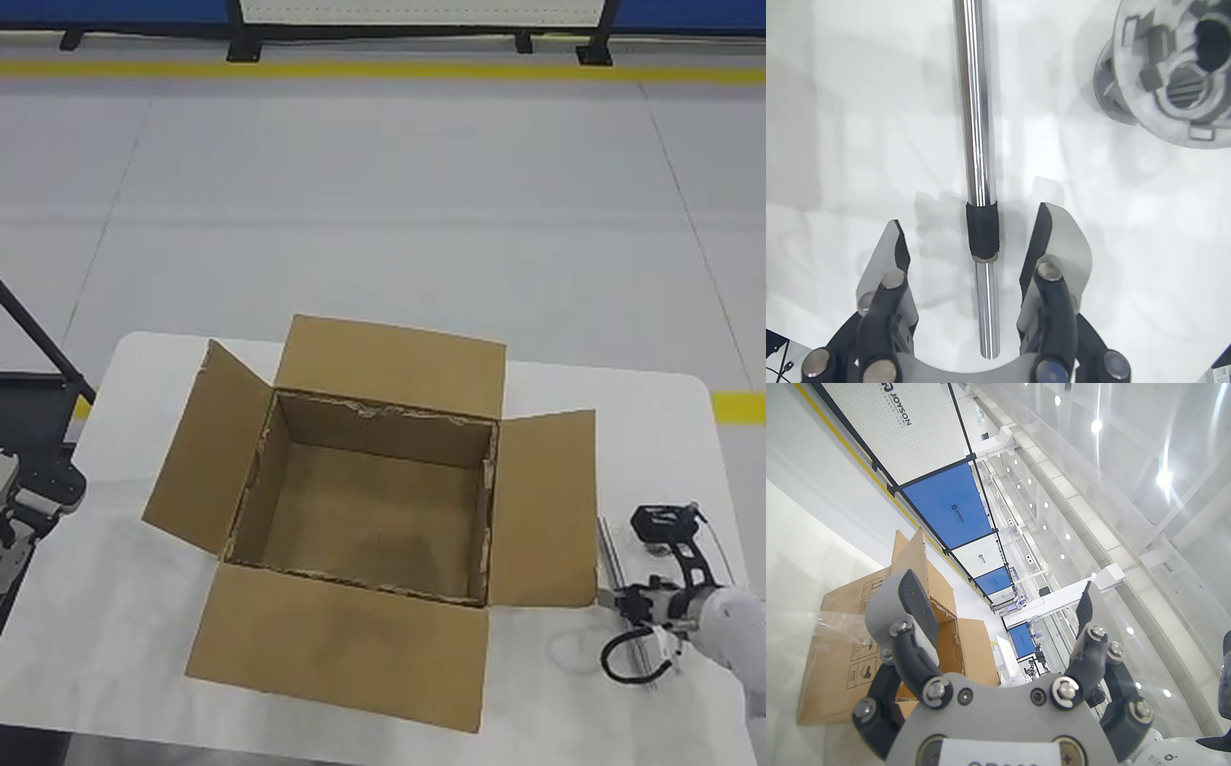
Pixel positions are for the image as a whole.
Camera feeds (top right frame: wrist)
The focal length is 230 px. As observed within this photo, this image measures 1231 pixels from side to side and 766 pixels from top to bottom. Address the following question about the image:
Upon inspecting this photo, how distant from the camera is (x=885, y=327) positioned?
63 mm

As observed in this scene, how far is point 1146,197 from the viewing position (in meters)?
0.130

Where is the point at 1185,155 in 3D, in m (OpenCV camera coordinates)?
(0.093, -0.018, 0.121)

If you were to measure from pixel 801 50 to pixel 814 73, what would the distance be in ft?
0.053

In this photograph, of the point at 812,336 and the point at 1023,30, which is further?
the point at 812,336

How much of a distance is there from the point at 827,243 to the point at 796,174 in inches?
2.36

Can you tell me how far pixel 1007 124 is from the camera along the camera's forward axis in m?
0.131

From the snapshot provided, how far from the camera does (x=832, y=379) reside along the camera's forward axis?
5.7 cm

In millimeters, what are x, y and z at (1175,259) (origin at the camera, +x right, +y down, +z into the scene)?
(101, 39, 136)

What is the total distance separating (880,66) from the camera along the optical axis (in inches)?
5.22

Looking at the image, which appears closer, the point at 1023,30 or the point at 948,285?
the point at 1023,30

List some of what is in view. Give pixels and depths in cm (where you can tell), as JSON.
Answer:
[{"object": "steel rod", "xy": [976, 100], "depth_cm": 12.0}, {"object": "grey hub", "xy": [1194, 53]}, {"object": "white worktop", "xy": [859, 115], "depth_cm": 14.3}]

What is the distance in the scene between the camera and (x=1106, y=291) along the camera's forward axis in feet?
0.487

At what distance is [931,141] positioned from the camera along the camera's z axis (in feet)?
0.462

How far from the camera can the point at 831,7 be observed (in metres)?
0.126

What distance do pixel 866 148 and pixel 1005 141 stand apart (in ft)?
0.302

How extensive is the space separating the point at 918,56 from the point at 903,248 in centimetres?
10.5

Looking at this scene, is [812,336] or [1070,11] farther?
[812,336]
